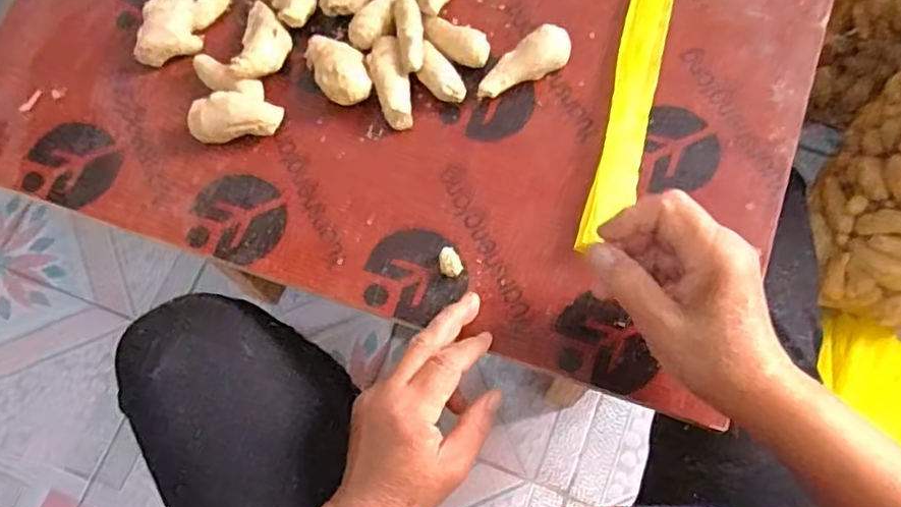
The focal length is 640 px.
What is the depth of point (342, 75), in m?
0.452
